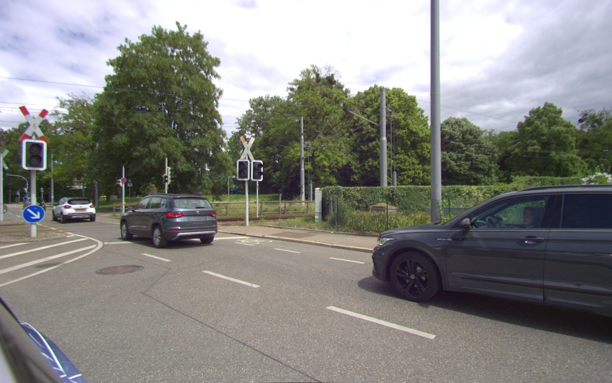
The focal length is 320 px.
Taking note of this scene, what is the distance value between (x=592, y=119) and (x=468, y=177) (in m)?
35.3

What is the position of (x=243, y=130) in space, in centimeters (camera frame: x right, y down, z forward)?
(-1317, -1343, 7288)

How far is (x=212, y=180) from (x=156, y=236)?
23339 millimetres

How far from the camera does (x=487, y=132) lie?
66.2m

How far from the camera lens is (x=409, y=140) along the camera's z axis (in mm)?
43022

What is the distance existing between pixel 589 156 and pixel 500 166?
22.8m

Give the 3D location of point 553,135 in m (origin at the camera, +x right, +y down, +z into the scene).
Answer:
(46.24, -9.86, 58.32)

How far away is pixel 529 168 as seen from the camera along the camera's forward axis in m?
60.1

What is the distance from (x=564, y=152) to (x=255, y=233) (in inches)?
2741

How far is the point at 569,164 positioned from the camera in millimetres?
55781

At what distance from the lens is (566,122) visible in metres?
60.4

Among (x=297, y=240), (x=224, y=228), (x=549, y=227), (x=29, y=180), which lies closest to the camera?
(x=549, y=227)

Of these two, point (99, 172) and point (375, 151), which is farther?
point (375, 151)

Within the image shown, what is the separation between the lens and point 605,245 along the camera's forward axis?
329 cm

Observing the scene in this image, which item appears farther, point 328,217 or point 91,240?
point 328,217

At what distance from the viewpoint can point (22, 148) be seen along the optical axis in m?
73.6

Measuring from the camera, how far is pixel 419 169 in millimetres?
39626

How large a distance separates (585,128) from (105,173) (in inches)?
3488

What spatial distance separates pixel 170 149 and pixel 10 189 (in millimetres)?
76731

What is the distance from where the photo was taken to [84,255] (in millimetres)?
7923

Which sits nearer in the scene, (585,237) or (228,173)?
(585,237)

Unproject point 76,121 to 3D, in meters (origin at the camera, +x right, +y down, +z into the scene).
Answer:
(-31.86, -9.43, 45.01)

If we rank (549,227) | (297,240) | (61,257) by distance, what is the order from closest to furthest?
(549,227) → (61,257) → (297,240)
